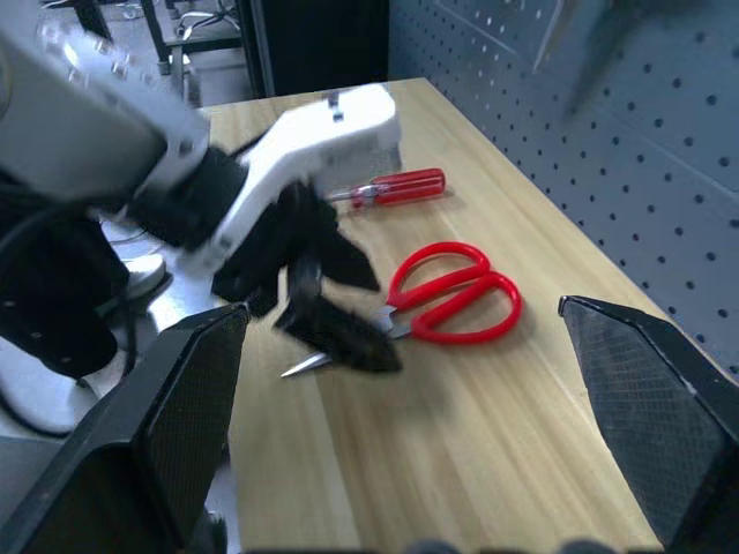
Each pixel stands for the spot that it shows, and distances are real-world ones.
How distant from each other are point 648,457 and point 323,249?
176 mm

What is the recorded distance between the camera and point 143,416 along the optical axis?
6.3cm

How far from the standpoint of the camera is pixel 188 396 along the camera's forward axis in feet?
0.238

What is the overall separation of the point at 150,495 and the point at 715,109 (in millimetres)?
304

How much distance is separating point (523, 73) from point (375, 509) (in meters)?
0.364

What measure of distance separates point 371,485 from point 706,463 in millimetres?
192

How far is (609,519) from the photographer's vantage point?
21.6 cm

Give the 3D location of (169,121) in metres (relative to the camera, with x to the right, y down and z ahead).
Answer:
(-0.076, -0.061, 0.176)

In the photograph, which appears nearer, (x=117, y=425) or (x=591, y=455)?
(x=117, y=425)

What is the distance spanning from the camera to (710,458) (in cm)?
6.1

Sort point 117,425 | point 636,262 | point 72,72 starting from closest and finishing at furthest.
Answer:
point 117,425, point 72,72, point 636,262

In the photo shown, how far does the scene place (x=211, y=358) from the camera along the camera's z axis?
8.3cm

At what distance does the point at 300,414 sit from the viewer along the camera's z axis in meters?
0.259

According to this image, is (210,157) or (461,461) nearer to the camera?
(210,157)

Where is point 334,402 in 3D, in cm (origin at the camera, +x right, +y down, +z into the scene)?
(-1.8, 7.2, 26.4)

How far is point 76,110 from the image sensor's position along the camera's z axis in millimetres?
155

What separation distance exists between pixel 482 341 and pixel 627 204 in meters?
0.143

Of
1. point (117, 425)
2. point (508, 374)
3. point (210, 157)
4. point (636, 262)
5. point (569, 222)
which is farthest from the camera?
point (569, 222)

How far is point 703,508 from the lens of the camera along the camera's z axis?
6.3cm

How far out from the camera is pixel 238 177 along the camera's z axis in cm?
19.3

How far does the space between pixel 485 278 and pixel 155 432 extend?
0.281 metres

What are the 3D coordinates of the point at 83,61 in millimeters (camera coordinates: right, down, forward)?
(-98, -75, 157)

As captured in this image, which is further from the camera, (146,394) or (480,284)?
(480,284)
